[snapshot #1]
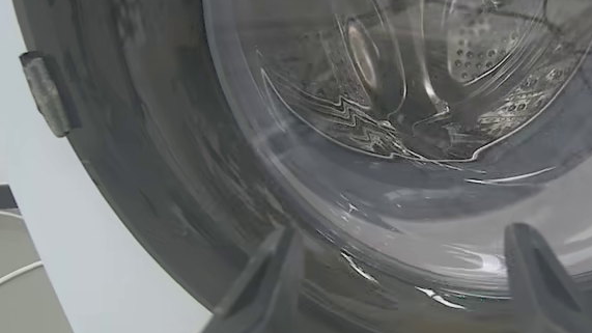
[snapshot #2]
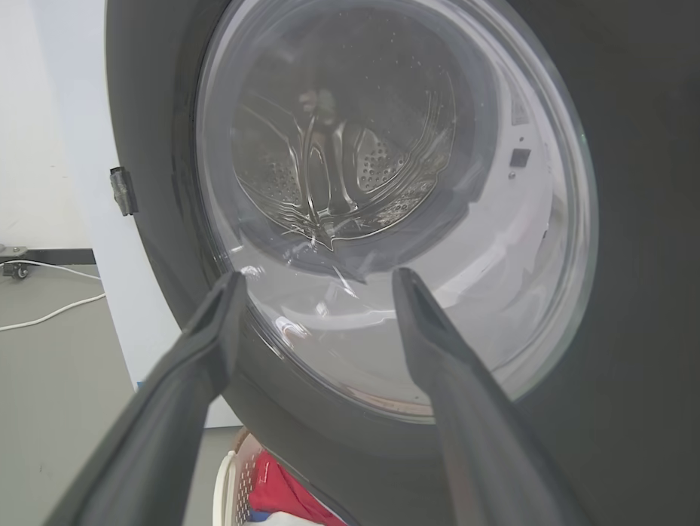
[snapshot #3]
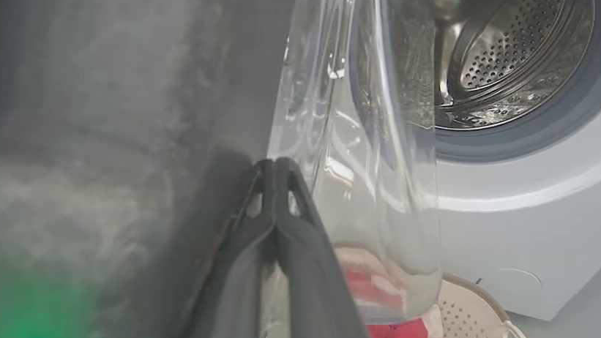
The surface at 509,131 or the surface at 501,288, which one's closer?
The surface at 509,131.
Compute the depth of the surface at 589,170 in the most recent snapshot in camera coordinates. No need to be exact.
509 mm.
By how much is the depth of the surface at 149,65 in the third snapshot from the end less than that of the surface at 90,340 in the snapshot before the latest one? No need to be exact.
457 mm.
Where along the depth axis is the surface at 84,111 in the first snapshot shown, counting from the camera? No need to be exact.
330 mm.
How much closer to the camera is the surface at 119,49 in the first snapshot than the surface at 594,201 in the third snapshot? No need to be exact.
201 mm.
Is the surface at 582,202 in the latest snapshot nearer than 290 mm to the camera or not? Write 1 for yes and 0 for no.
0
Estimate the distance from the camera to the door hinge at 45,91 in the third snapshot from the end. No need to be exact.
324 mm.
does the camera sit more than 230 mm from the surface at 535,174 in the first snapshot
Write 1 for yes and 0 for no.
1
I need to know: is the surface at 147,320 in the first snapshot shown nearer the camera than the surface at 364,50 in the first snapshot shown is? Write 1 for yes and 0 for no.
0
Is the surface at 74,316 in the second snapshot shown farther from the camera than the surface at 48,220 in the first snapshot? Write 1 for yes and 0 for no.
1
